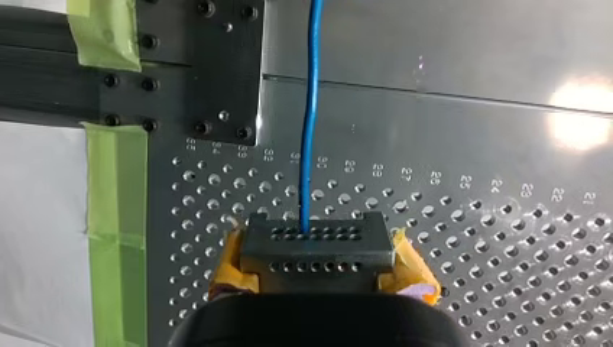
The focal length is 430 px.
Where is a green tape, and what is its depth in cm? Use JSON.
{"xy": [117, 142], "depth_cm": 33.5}
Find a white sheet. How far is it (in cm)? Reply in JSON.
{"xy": [45, 292], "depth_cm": 38.5}
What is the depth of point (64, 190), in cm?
35.4
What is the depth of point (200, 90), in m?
0.312
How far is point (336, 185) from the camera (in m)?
0.317
